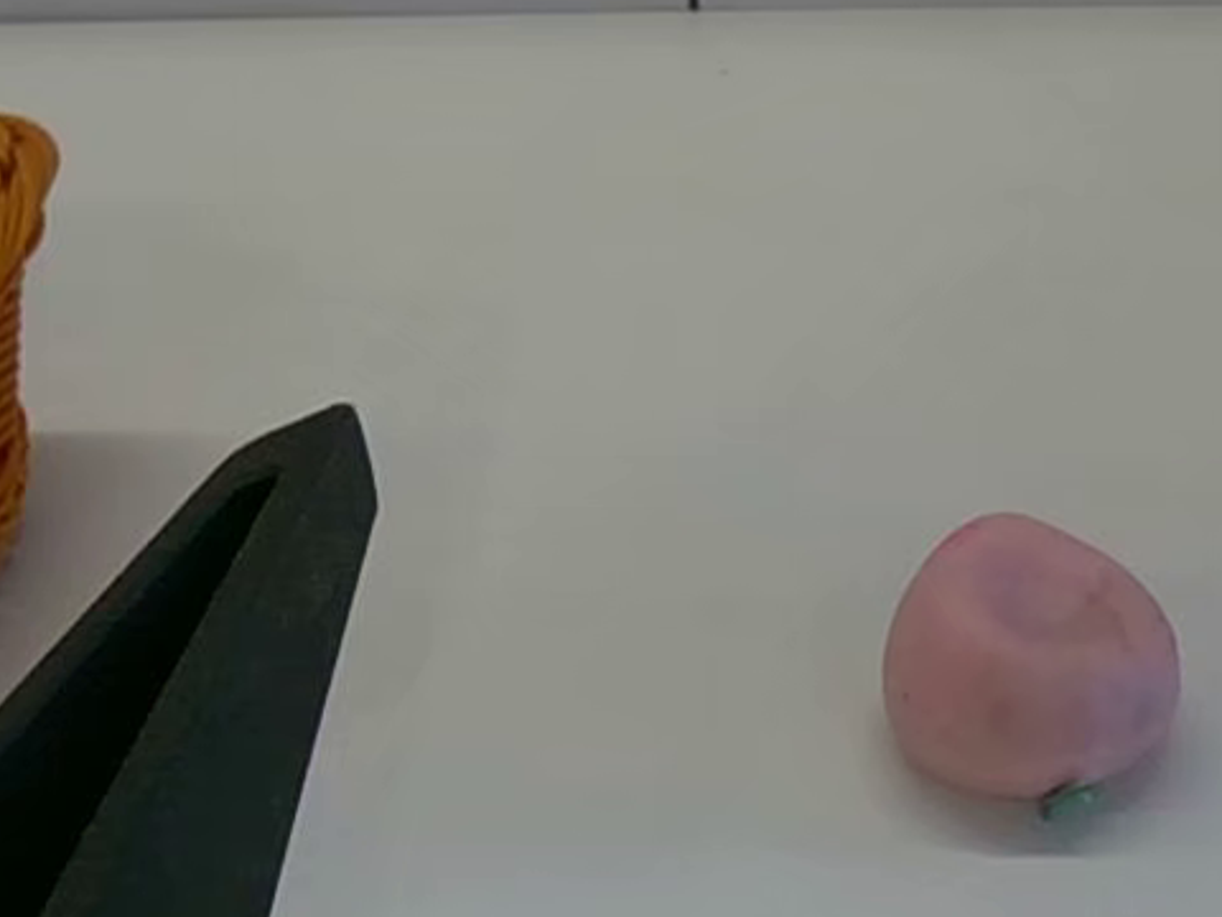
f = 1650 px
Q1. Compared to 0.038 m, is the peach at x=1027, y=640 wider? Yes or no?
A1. yes

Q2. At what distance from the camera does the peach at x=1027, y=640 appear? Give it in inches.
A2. 12.4 in

